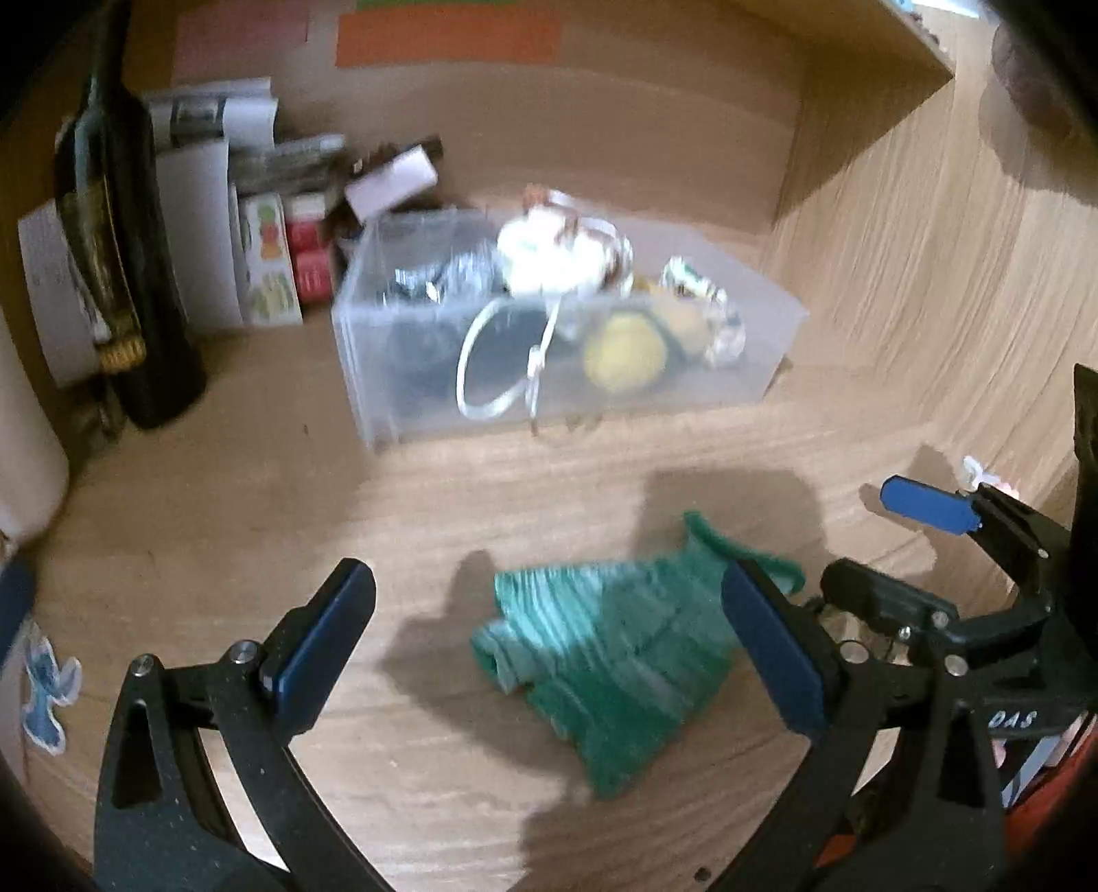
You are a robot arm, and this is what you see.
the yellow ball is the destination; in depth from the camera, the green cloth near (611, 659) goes farther
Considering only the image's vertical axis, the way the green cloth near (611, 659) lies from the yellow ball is down.
